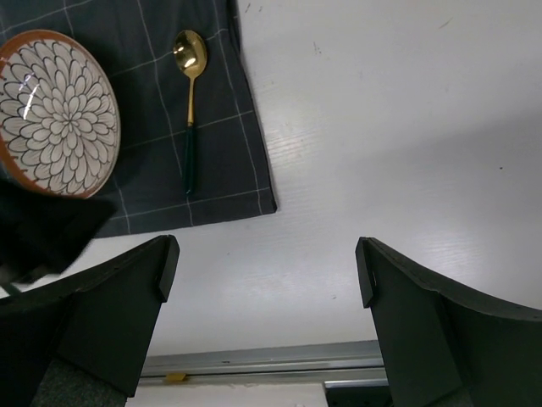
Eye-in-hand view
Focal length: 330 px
How far off is the spoon at (190, 110) from whoever took this picture (centimetres)?
38.5 cm
How far does the camera sit from the plate at (55, 114) (centimetres)?
43.3 cm
Could you estimate how far pixel (99, 51) is from the camera (centimetres)?
39.8 cm
Give the depth of pixel (279, 220) relative to the camera. Use centimetres.
39.4 cm
From the camera's point of view, is the cloth at (229, 170) or pixel (375, 105) farther away?
the cloth at (229, 170)
Taking pixel (455, 304) as the reference, how far behind it is pixel (260, 201) in depth (centimetres)?
31.1 cm
